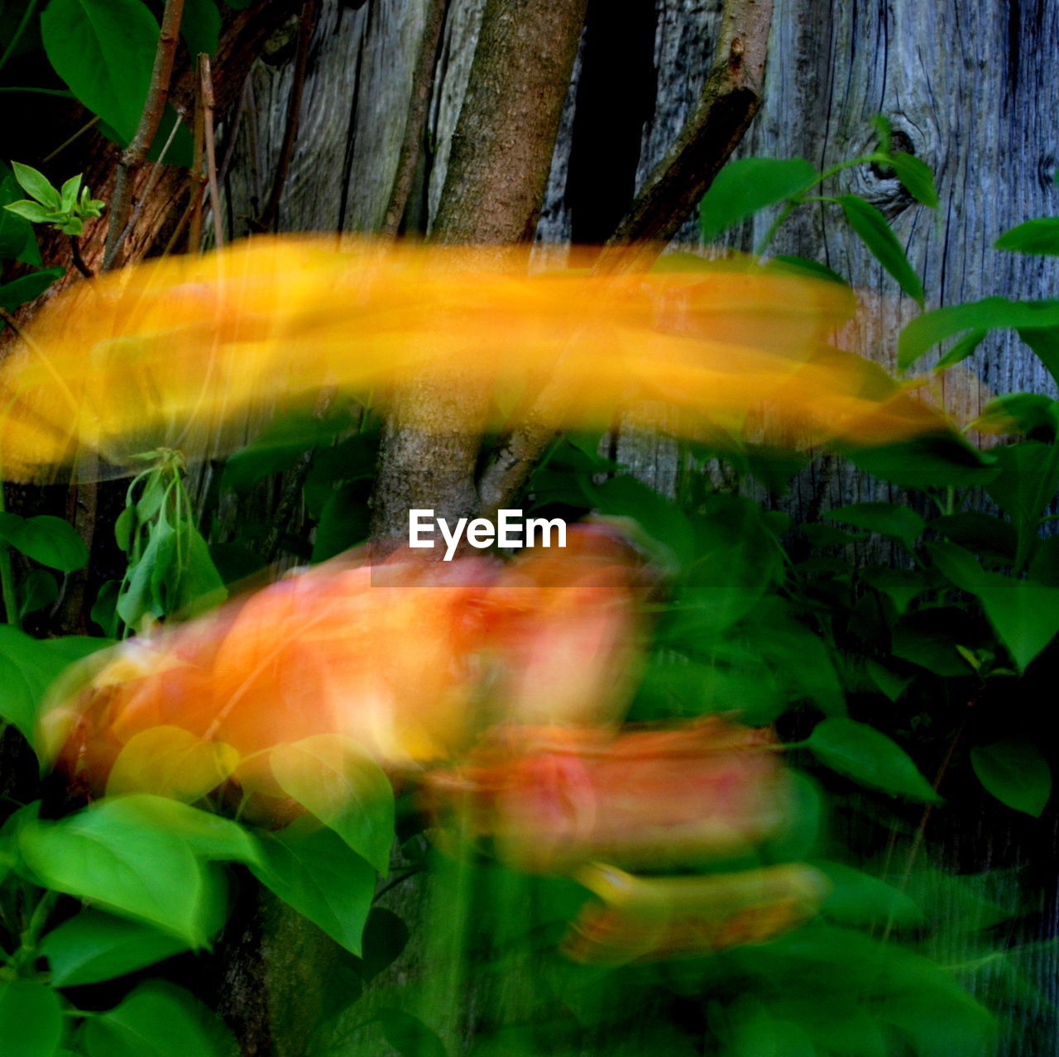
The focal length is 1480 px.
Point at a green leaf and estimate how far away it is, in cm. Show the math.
Pixel: (121, 868)
Edge pixels: (26, 825), (205, 908)
Span in the image = sqrt((205 - 26)^2 + (908 - 825)^2) = 197 px
Actual span: about 6.8 cm
Depth = focal length * actual span / span in the image = 1480 * 6.8 / 197 = 51.1 cm
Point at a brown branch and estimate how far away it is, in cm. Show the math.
Pixel: (210, 148)
Edge pixels: (203, 55), (218, 248)
Span in the image = sqrt((218 - 203)^2 + (248 - 55)^2) = 194 px
Actual span: about 8.8 cm
Depth = focal length * actual span / span in the image = 1480 * 8.8 / 194 = 67.1 cm
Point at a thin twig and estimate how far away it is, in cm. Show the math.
Pixel: (922, 820)
Edge pixels: (882, 940), (971, 701)
Span in the image = sqrt((971 - 882)^2 + (940 - 701)^2) = 255 px
Actual span: about 12.4 cm
Depth = focal length * actual span / span in the image = 1480 * 12.4 / 255 = 72.0 cm
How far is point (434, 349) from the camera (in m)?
0.665
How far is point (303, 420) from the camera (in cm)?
76.8
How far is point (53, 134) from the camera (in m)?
0.879
